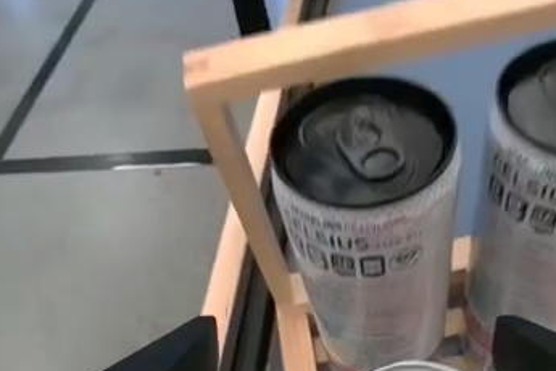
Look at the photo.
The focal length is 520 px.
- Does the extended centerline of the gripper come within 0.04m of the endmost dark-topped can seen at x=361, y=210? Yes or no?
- yes
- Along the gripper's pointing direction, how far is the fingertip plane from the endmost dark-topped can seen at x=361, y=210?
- 4cm or so.
